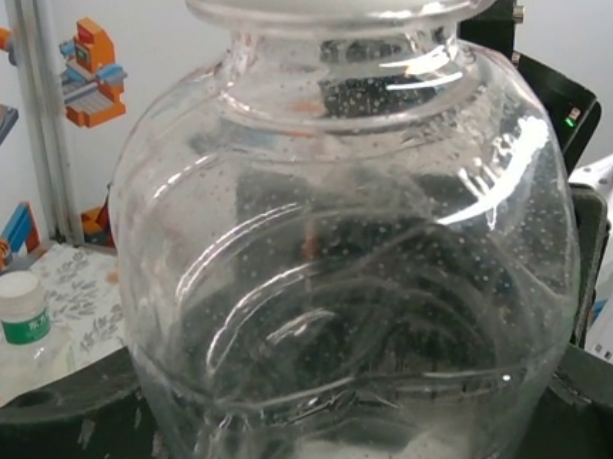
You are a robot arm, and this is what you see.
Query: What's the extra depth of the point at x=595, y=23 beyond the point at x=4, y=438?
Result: roughly 572 mm
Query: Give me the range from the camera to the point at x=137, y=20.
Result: roughly 779 mm
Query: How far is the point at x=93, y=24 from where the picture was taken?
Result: roughly 797 mm
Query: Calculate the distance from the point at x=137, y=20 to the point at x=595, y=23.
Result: roughly 593 mm
